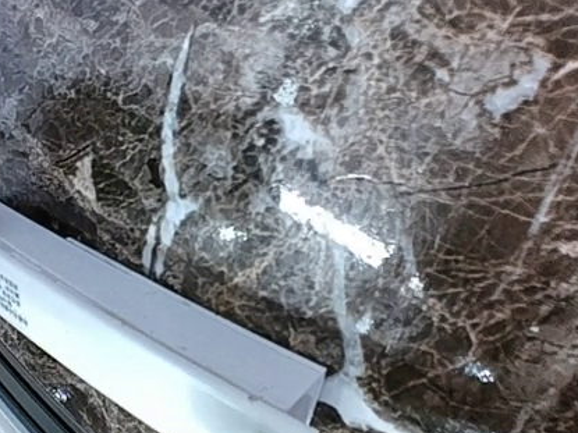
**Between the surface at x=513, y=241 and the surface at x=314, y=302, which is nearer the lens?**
The surface at x=513, y=241.

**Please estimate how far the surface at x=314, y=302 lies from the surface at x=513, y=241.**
~4.9 centimetres.

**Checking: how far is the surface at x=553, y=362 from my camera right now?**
~8.7 centimetres.

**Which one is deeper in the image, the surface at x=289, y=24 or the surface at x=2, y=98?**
The surface at x=2, y=98.

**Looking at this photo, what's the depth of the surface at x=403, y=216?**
~9.8 centimetres.

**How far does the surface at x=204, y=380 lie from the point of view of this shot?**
~10.3 centimetres.

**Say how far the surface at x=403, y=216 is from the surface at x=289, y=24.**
~4.8 centimetres.

